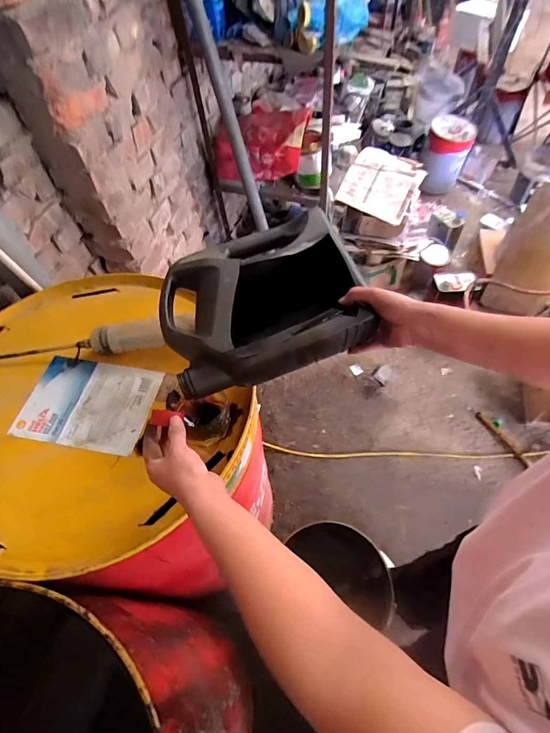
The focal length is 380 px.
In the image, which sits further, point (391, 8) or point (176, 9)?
point (391, 8)

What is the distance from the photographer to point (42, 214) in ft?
2.960

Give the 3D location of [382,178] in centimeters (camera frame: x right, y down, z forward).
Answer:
(42.4, -73.7, 150.3)

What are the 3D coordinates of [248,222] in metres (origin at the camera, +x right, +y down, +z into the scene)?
(-0.131, -0.728, 1.963)

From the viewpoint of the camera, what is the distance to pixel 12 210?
82.2 centimetres

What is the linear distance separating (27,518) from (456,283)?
1543 millimetres

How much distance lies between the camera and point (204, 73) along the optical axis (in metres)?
1.233

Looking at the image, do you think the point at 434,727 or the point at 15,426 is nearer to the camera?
the point at 434,727

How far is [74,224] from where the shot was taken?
98.5 centimetres

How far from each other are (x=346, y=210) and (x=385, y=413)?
0.855 metres

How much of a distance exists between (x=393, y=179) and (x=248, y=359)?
1.336 m

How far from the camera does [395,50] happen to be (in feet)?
7.245

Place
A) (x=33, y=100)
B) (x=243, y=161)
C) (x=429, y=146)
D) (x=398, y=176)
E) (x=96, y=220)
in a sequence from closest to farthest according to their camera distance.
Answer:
(x=33, y=100) < (x=96, y=220) < (x=243, y=161) < (x=398, y=176) < (x=429, y=146)

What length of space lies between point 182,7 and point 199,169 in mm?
461

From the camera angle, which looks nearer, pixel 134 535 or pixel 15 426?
pixel 134 535

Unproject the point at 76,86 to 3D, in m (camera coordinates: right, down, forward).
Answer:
(-0.384, -0.542, 0.768)

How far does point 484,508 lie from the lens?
1.335m

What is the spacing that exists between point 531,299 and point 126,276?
1637mm

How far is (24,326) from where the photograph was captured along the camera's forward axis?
0.738 meters

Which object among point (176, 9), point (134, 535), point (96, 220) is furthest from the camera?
point (176, 9)

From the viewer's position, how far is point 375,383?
62.30 inches

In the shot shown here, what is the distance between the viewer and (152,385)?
27.01 inches

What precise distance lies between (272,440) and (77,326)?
0.916 meters
